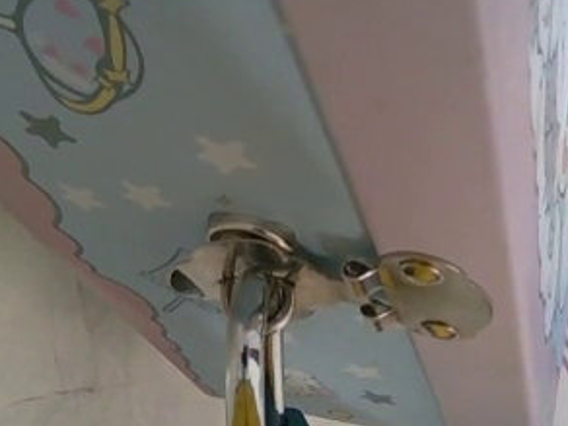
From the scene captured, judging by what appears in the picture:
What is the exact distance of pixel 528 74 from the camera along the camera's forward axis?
65 millimetres

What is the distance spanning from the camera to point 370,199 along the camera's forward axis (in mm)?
79

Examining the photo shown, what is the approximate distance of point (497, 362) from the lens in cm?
10.8

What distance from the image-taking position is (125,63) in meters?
0.07

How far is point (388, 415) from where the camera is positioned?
14.8 cm

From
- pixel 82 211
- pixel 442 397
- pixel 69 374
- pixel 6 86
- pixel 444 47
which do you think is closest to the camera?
pixel 444 47

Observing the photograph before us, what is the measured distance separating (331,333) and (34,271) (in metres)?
0.07

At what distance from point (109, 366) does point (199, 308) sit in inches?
2.92

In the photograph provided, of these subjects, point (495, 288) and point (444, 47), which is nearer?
point (444, 47)

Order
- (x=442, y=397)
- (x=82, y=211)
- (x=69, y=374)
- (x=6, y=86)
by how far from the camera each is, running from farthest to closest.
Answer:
1. (x=69, y=374)
2. (x=442, y=397)
3. (x=82, y=211)
4. (x=6, y=86)

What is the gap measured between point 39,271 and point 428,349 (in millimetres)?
86

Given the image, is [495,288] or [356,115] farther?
[495,288]

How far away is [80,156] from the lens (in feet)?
0.29

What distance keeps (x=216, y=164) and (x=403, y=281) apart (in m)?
0.03

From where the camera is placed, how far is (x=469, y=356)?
0.11 meters

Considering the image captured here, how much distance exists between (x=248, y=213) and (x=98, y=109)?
2.1 cm

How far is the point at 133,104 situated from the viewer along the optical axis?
76 millimetres

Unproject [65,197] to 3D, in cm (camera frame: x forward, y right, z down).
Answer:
(9.9, -2.9, -0.2)

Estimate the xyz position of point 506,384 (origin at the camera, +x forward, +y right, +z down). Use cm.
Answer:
(11.5, 3.3, 2.6)

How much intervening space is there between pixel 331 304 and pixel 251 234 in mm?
17

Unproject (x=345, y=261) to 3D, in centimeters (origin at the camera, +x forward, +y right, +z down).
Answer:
(9.2, 0.7, 0.6)

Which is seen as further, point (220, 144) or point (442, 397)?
point (442, 397)

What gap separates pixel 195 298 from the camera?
0.377 feet
